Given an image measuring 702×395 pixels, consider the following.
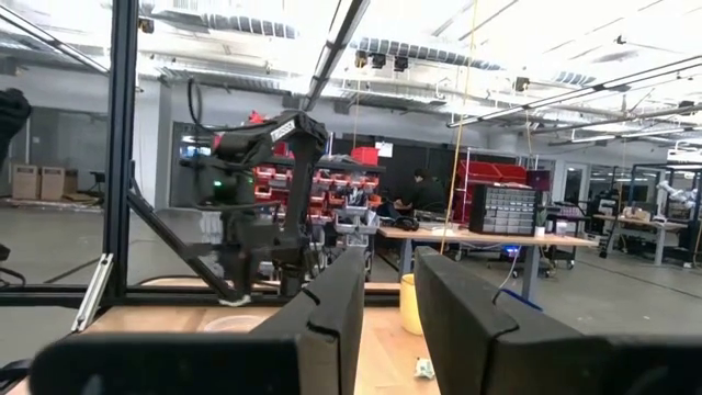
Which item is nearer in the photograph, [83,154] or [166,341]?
[166,341]

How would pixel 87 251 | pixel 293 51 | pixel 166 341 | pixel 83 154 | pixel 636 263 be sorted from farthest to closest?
pixel 636 263 > pixel 83 154 > pixel 293 51 > pixel 87 251 > pixel 166 341

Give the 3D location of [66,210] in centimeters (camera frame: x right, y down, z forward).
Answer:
(-402.9, 14.6, 493.7)

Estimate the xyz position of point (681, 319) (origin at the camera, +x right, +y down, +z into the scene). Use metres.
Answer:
(3.040, 1.111, 3.261)

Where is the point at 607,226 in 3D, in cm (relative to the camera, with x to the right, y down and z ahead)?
(398.0, 42.1, 552.0)

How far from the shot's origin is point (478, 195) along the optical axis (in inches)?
108.93

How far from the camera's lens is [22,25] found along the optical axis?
3504mm

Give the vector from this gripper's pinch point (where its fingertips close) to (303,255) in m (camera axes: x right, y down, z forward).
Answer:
(-0.120, 0.102, 0.667)

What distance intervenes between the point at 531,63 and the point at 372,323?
16.056 ft

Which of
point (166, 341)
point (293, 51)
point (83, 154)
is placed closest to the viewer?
point (166, 341)

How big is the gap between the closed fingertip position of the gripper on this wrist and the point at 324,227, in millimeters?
2316

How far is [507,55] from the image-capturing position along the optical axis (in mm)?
4464

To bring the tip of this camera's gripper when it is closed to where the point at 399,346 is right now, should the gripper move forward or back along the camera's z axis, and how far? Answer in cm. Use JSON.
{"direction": "forward", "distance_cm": 52.2}

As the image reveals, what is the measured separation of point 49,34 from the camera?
3.71 meters

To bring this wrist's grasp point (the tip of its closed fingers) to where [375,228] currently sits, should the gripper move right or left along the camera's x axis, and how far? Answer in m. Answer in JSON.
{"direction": "right", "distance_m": 0.138}

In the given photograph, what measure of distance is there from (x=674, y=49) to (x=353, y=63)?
12.308ft

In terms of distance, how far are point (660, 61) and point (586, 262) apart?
2813mm

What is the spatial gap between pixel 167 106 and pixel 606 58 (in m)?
5.86

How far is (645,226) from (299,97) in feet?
18.09

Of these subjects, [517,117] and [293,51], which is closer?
[293,51]

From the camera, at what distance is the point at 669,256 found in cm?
528.1

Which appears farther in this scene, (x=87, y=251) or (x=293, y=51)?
(x=293, y=51)

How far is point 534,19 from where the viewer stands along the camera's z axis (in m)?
3.72

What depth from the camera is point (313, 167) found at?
81.7 cm

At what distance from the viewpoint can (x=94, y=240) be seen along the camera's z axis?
3.82 metres

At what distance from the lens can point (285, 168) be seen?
7.764ft

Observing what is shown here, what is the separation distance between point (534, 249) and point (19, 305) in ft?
10.55
